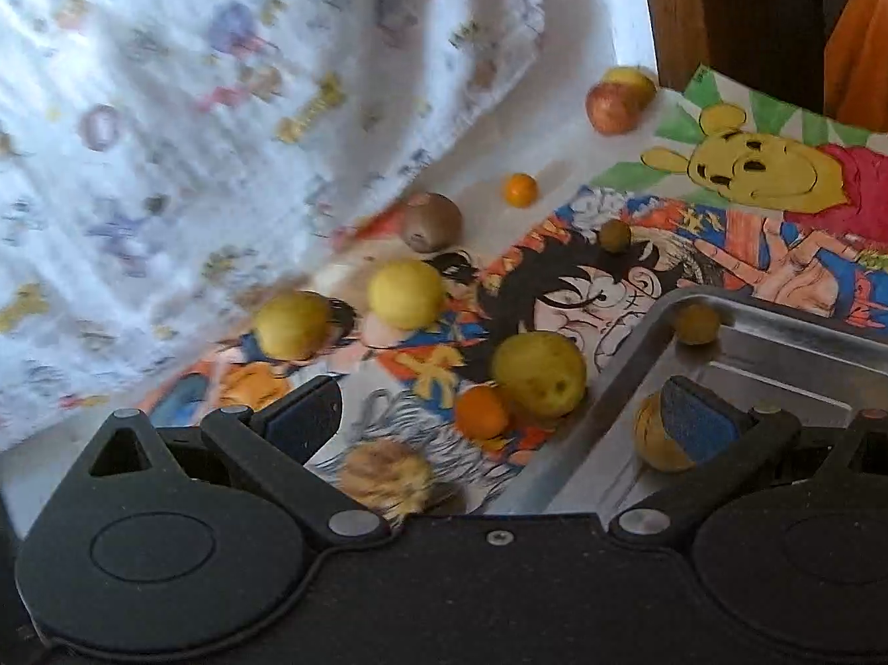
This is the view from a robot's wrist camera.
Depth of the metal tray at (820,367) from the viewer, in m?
The metal tray at (820,367) appears at a camera distance of 0.256 meters.
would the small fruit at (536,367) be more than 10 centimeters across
No.
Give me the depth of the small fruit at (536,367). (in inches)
The small fruit at (536,367) appears at a camera distance of 10.4 inches.
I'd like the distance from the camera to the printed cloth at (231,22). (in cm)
Seen from the camera, the printed cloth at (231,22) lies at a depth of 29.3 centimeters.
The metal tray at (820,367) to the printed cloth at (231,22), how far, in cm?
The metal tray at (820,367) and the printed cloth at (231,22) sit about 46.3 centimeters from each other.
